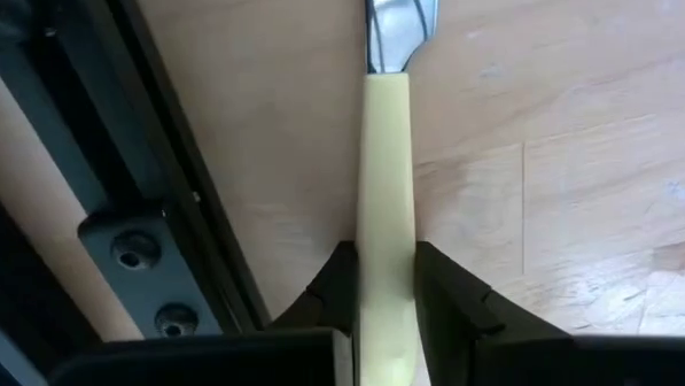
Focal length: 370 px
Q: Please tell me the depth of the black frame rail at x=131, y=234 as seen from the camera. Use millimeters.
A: Roughly 72 millimeters.
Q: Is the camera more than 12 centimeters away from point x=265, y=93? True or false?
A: false
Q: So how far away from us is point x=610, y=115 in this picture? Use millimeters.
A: About 85 millimeters.
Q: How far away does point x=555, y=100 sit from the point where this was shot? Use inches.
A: I'd say 3 inches.
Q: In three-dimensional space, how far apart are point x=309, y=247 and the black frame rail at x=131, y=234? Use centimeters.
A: Looks like 4 centimeters.
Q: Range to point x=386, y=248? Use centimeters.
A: 9 centimeters.
